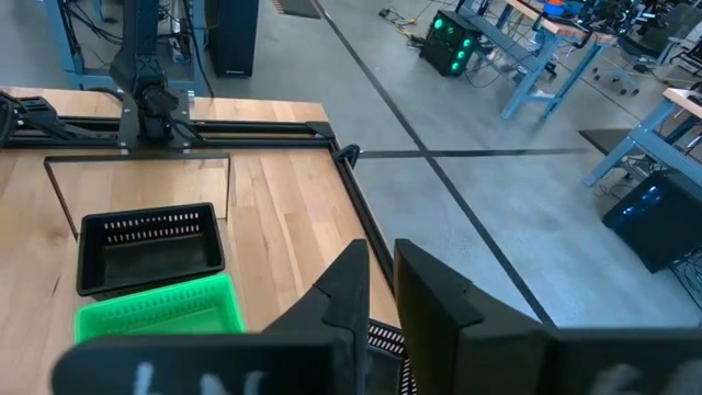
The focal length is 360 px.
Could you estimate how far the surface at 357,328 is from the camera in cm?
6 cm
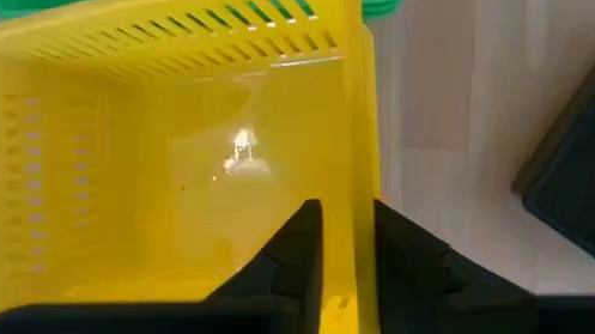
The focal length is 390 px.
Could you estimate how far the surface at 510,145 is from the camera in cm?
25 cm
